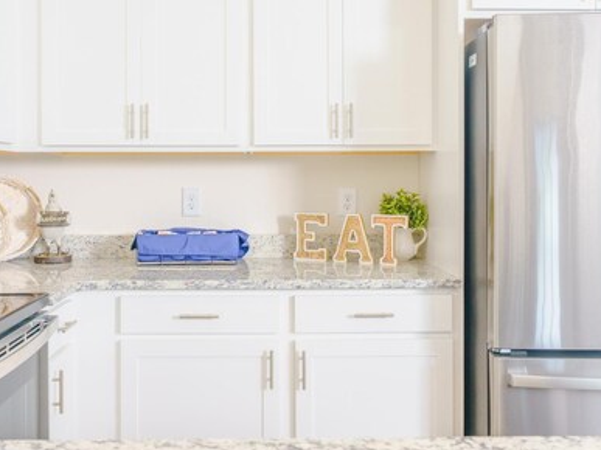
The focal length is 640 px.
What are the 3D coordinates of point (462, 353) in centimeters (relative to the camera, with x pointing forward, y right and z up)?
(227, 55, -44)

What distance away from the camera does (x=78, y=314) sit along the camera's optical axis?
2.21m

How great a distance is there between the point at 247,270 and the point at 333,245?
52cm

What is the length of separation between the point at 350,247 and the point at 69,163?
129 cm

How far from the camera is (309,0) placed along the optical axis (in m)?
2.49

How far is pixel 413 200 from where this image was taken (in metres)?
2.71

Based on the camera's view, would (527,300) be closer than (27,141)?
Yes

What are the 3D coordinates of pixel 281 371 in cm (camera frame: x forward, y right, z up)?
(227, -7, -51)

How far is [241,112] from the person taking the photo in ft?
8.30

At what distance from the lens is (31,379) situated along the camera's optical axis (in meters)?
1.78

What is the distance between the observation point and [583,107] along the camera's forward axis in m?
1.99

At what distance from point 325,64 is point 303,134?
0.29m

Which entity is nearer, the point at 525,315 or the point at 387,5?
the point at 525,315

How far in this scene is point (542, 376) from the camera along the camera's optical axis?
2.04 m

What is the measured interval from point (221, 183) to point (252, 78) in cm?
54

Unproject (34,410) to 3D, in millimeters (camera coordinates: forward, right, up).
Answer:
(1812, -752, -524)

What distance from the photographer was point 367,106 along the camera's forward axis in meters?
2.53

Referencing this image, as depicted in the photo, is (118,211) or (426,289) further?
(118,211)

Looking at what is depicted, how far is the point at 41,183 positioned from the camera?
279 cm

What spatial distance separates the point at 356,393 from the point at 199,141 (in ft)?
3.67

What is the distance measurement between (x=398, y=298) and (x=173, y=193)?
44.9 inches
